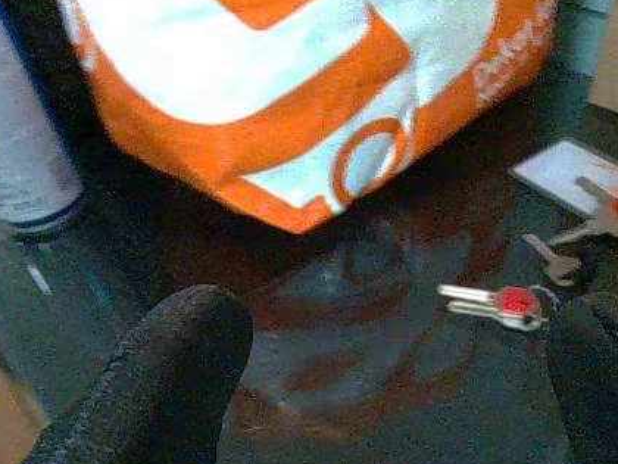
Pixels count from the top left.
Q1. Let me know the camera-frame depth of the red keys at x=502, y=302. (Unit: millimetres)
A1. 294

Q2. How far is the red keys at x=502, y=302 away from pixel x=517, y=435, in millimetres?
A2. 70

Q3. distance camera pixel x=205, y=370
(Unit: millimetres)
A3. 82

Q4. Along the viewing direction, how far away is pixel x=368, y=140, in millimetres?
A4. 325

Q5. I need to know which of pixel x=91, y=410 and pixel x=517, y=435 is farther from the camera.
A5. pixel x=517, y=435

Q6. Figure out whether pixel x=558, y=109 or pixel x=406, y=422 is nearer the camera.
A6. pixel x=406, y=422

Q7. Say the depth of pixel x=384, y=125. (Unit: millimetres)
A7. 327

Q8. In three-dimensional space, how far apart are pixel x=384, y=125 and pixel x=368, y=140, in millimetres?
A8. 13

